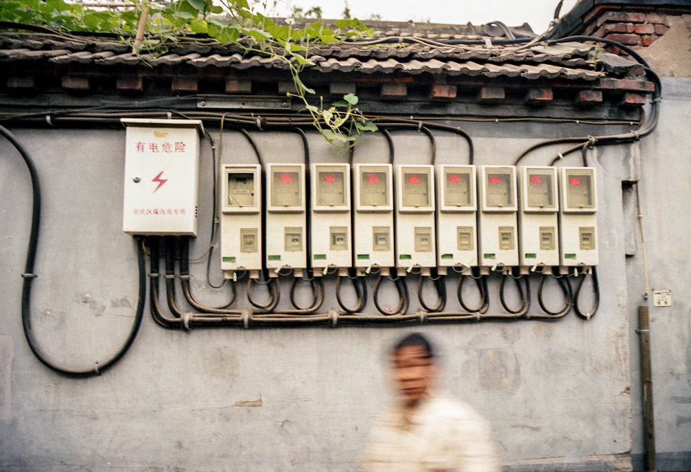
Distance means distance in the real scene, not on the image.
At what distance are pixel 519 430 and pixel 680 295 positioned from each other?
209 centimetres

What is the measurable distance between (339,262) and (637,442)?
10.7ft

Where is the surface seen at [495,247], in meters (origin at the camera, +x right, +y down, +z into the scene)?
(1.26, 0.10, 3.97)

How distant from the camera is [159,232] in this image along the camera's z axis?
12.0 ft

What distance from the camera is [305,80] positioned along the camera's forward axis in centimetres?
396

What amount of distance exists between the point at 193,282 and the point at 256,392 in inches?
40.9

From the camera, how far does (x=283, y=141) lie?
4.11m

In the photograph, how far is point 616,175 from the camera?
14.4 ft

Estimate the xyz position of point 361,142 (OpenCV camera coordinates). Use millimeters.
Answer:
(136, -825, 4168)

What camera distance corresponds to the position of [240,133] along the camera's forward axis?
161 inches

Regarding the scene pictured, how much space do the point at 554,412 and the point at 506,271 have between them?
129 cm

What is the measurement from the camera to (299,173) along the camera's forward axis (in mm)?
3852

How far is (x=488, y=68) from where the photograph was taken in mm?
4000

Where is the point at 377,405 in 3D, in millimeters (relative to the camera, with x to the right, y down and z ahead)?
(269, 1416, 3973)

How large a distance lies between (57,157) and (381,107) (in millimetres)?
2758

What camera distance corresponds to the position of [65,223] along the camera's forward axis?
392 cm

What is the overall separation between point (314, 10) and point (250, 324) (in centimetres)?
460

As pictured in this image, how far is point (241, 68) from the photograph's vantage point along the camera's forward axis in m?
3.78
